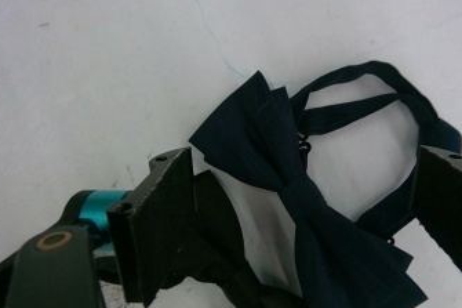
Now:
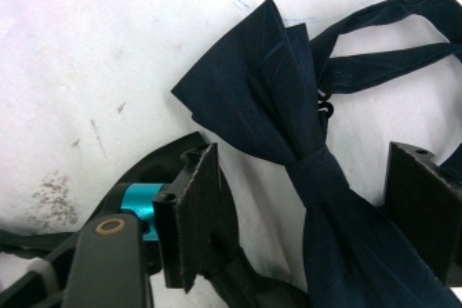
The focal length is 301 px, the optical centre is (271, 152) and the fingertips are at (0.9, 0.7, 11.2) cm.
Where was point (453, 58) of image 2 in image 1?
[400, 104]
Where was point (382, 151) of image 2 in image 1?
[355, 177]
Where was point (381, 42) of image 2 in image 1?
[344, 95]
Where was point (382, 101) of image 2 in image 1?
[350, 139]
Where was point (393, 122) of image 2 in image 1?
[361, 154]
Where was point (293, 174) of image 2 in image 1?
[283, 197]
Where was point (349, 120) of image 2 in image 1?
[325, 155]
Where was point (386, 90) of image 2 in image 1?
[352, 130]
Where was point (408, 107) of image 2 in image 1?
[371, 142]
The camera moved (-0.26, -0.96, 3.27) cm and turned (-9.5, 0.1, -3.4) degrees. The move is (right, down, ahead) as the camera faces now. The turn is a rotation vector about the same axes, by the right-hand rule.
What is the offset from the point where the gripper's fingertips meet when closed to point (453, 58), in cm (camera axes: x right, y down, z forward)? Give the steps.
Same point in image 1: (400, 104)
Lens distortion: small
Corrected for the turn = (400, 104) rotated by (9.5, -0.1, 3.4) degrees = (409, 59)
Disparity in x = 409 − 453 = -44 px
Pixels from centre = 409 − 271 = 138 px
Depth = (focal length × move right − pixels from centre × move ahead) ÷ disparity = (301 × (-0.26) − 138 × 3.27) ÷ (-44) = (-78.26 − 451.26) ÷ (-44) = -529.52 ÷ (-44) = 12.0 cm
Right of the camera = (x − centre x) × depth ÷ focal length = (453 − 271) × 12.0 ÷ 301 = 7.3 cm
Down from the camera = (y − centre y) × depth ÷ focal length = (58 − 152) × 12.0 ÷ 301 = -3.7 cm
Offset = (right, down, depth) − fingertips = (7.3, -3.7, 12.0) − (0.9, 0.7, 11.2) = (6.4, -4.4, 0.8) cm
Between the fingers? no
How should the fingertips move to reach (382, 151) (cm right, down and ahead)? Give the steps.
Same point in image 1: (355, 177)
Lens distortion: small
Corrected for the turn = (355, 177) rotated by (9.5, -0.1, 3.4) degrees = (354, 132)
Disparity in x = 354 − 382 = -28 px
Pixels from centre = 354 − 271 = 83 px
Depth = (focal length × move right − pixels from centre × move ahead) ÷ disparity = (301 × (-0.26) − 83 × 3.27) ÷ (-28) = (-78.26 − 271.41) ÷ (-28) = -349.67 ÷ (-28) = 12.5 cm
Right of the camera = (x − centre x) × depth ÷ focal length = (382 − 271) × 12.5 ÷ 301 = 4.6 cm
Down from the camera = (y − centre y) × depth ÷ focal length = (151 − 152) × 12.5 ÷ 301 = 0.0 cm
Offset = (right, down, depth) − fingertips = (4.6, 0.0, 12.5) − (0.9, 0.7, 11.2) = (3.7, -0.7, 1.3) cm
Between the fingers? maybe
